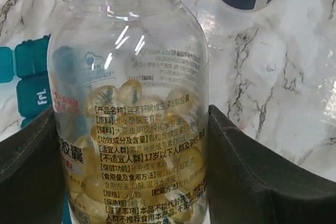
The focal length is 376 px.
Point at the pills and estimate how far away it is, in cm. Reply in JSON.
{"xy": [133, 201], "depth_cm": 11.0}
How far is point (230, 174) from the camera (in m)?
0.09
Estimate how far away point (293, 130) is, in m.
0.26
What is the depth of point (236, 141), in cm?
10.2
